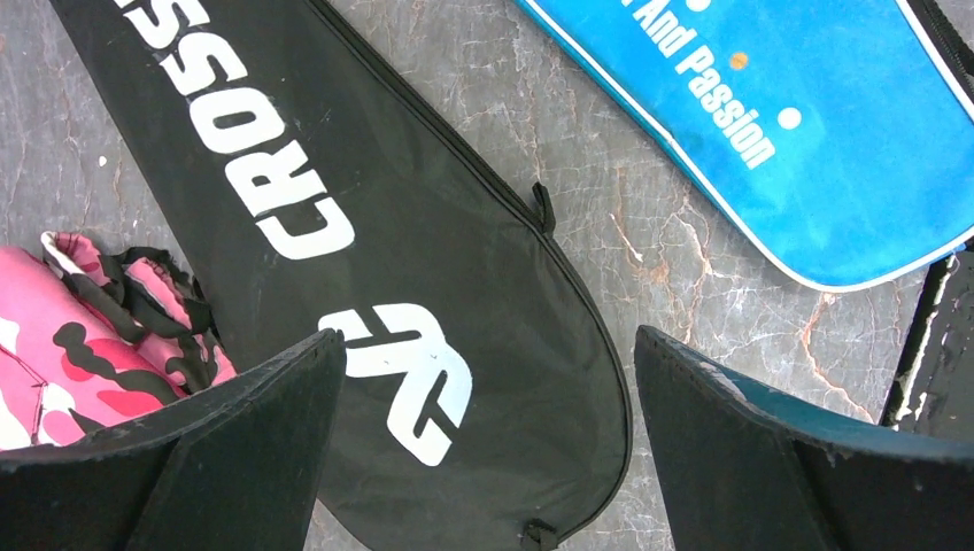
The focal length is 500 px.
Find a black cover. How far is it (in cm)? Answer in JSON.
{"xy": [424, 261], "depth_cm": 29.9}
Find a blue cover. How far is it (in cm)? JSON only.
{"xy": [817, 79], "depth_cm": 24.6}
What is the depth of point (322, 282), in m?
0.305
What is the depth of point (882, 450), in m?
0.059
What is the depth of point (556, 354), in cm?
28.4
